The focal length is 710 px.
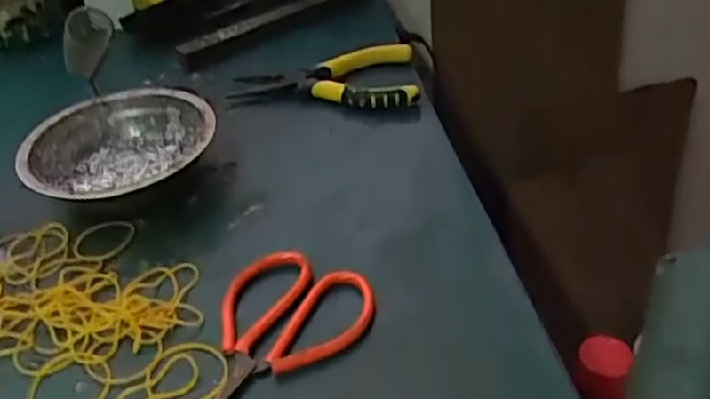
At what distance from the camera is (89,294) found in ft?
1.336

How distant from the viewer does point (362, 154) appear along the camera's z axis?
1.619 feet

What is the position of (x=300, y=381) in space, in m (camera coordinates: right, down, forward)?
(-0.028, 0.093, 0.361)

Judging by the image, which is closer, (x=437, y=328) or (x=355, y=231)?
(x=437, y=328)

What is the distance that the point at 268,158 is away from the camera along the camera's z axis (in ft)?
1.625

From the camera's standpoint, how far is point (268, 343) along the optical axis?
36.7cm

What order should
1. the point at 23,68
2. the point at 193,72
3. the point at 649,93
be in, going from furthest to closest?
1. the point at 649,93
2. the point at 23,68
3. the point at 193,72

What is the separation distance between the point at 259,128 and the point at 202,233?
0.107m

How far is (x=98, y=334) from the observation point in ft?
1.259

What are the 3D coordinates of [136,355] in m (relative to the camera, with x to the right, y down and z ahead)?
(-0.117, 0.083, 0.379)

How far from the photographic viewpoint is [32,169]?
1.498ft

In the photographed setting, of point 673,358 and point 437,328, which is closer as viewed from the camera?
point 673,358

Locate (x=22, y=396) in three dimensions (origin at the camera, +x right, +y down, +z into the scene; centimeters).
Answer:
(-17.0, 10.1, 36.2)

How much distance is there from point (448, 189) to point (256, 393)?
0.180 m

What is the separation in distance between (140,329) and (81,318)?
0.124 ft

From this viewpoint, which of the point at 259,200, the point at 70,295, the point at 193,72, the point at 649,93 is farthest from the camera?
the point at 649,93

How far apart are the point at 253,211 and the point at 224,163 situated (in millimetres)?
56

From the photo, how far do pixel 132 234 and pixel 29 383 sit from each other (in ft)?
0.389

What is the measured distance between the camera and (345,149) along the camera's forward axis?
0.500 meters

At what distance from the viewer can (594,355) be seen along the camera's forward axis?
833 mm

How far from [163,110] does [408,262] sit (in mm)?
222

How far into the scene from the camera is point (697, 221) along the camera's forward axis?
116.2cm

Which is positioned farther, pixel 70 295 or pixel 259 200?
pixel 259 200
